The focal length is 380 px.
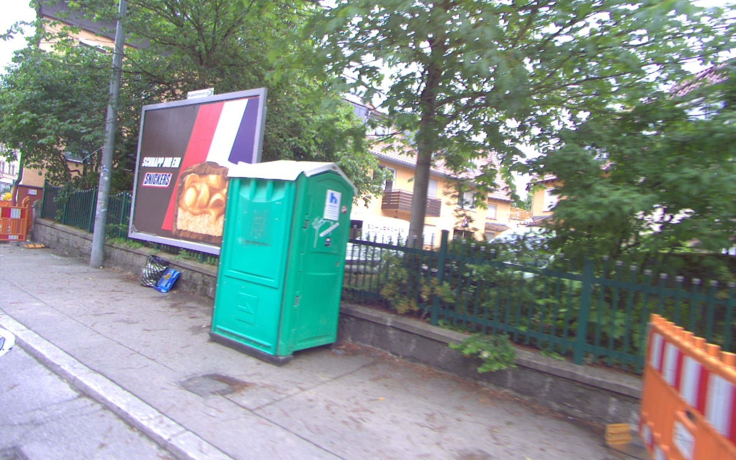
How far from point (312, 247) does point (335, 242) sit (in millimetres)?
336

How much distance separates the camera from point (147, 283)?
701 cm

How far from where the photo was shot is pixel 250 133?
21.0 feet

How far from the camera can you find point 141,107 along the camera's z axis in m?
8.38

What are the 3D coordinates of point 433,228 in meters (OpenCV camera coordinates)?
(4.17, -0.73, 24.57)

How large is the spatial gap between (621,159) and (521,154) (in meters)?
1.10

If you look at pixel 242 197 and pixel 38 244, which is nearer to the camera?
pixel 242 197

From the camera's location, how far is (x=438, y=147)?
4118 millimetres

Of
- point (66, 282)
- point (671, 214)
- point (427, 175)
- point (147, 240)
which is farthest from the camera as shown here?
point (147, 240)

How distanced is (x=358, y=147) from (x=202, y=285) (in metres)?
4.26

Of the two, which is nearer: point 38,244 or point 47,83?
point 47,83

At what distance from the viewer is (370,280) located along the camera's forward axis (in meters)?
5.82

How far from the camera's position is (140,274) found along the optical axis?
787cm

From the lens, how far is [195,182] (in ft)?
23.2

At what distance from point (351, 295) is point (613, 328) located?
3.09 metres

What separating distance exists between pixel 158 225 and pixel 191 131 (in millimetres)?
1963

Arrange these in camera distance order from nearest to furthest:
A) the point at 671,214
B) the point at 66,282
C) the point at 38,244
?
the point at 671,214 → the point at 66,282 → the point at 38,244

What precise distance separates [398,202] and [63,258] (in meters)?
14.6

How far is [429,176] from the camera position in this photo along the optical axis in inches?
218

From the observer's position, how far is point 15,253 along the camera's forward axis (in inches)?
367

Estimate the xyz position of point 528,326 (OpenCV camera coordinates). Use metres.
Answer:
(1.83, 0.96, 4.38)

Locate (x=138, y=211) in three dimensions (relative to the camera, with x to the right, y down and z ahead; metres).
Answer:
(-4.94, -0.60, 8.08)

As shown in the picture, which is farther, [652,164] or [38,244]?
[38,244]
